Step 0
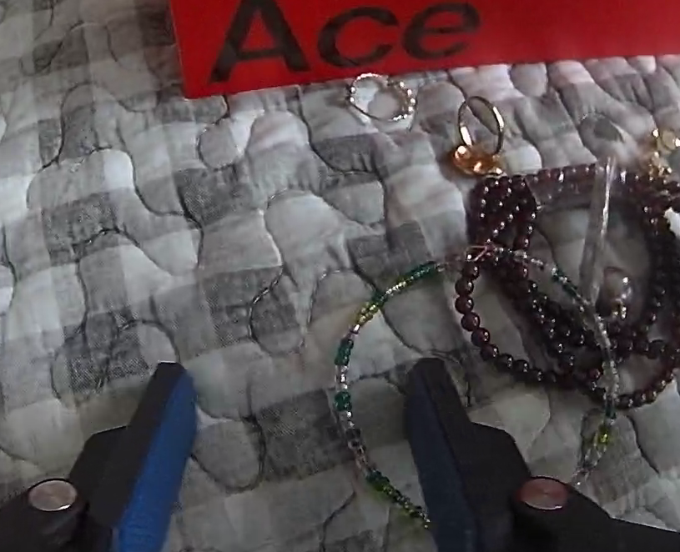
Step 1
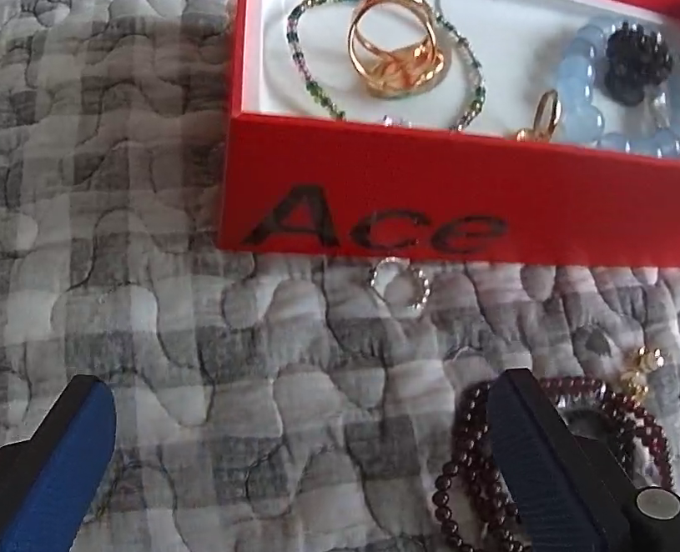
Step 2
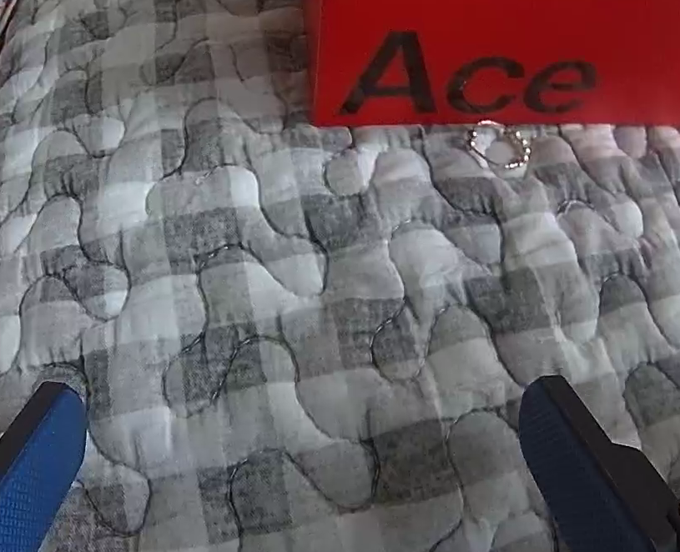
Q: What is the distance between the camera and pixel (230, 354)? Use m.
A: 0.134
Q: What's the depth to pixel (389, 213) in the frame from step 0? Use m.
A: 0.148
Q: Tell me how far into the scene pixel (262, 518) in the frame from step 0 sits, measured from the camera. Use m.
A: 0.116
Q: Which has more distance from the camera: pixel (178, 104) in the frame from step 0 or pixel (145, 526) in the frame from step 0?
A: pixel (178, 104) in the frame from step 0
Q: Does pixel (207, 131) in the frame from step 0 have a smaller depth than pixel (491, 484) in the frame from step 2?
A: No
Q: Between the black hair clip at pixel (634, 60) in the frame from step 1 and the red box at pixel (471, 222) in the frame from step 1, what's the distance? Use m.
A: 0.083
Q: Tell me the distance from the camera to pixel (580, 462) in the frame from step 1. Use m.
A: 0.088
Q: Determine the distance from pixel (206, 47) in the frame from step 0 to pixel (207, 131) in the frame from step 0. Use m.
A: 0.023
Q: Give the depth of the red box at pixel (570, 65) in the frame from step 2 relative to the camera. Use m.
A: 0.150
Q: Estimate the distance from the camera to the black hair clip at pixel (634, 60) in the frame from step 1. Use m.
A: 0.178
